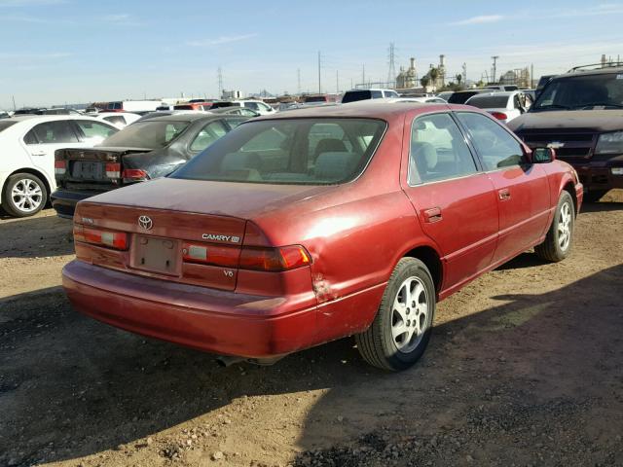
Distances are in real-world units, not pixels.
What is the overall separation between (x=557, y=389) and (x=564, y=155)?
5.52m

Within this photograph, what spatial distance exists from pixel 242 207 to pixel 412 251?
1149 mm

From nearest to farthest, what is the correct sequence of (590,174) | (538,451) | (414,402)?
(538,451) < (414,402) < (590,174)

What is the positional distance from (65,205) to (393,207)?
478 centimetres

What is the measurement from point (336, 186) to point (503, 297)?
7.42 feet

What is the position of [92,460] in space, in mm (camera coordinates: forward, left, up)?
(2846, 1040, -1082)

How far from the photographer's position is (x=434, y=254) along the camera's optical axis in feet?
12.3

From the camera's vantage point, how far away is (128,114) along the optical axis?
17.4 metres

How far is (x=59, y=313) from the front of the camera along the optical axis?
4750 mm

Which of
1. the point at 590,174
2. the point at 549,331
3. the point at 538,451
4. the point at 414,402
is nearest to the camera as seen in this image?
the point at 538,451

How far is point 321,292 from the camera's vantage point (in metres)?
2.94

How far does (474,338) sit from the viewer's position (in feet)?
13.4

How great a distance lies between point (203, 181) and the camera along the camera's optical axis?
3.75 m

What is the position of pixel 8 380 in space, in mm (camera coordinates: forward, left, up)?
(3660, 1856, -903)

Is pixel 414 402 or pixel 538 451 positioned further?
pixel 414 402

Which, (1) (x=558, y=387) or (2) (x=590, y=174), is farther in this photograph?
(2) (x=590, y=174)

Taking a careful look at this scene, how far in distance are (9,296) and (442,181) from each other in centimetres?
388

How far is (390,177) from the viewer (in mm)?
3510

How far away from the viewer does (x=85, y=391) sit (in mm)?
3488

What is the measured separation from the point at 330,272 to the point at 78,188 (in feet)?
16.0

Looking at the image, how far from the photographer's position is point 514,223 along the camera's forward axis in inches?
183

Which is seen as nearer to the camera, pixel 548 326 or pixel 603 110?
pixel 548 326

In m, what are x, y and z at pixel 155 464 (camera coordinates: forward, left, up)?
(2.80, 0.73, -1.08)
